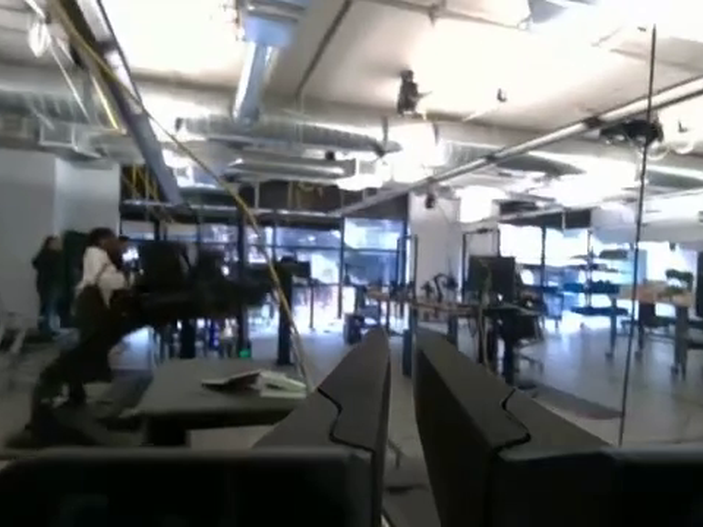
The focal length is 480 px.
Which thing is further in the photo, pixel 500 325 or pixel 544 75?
pixel 500 325

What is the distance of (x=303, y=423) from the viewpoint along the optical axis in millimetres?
64

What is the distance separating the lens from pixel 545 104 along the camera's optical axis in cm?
460.7

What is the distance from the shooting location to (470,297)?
5.147 metres

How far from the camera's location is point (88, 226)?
5.092m

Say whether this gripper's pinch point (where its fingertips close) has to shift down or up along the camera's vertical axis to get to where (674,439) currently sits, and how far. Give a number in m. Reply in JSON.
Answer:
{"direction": "down", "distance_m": 1.423}

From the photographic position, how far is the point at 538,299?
5336 mm

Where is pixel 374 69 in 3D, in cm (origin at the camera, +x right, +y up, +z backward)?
(20.6, 173.8, -423.4)

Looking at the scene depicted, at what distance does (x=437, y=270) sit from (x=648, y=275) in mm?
2298

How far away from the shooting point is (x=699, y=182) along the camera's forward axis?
16.428 ft

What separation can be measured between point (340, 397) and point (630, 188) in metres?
5.968

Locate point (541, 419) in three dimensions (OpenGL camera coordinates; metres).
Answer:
(0.026, -0.022, -0.064)

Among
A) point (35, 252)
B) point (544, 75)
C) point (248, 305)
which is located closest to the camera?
point (248, 305)

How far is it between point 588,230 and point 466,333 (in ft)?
5.910

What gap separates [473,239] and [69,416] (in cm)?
516.3

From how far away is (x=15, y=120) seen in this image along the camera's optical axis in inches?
184.61

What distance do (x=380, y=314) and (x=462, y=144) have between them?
7.090 feet

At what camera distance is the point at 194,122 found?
5.041m

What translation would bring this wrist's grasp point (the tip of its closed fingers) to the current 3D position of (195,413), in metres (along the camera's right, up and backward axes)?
(-0.411, -0.365, -1.102)

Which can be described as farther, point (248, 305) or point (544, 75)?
point (544, 75)

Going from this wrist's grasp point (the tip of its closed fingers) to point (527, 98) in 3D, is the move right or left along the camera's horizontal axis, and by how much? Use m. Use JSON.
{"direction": "right", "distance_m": 1.692}

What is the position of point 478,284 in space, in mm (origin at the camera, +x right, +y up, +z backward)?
(1376, -232, -5097)

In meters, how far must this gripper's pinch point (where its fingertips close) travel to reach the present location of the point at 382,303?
5.557

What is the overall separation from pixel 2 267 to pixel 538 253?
5.751m

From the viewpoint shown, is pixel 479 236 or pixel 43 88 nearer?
pixel 43 88

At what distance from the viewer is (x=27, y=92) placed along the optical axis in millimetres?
4323

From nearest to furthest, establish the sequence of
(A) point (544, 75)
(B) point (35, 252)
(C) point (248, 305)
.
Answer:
(C) point (248, 305) < (A) point (544, 75) < (B) point (35, 252)
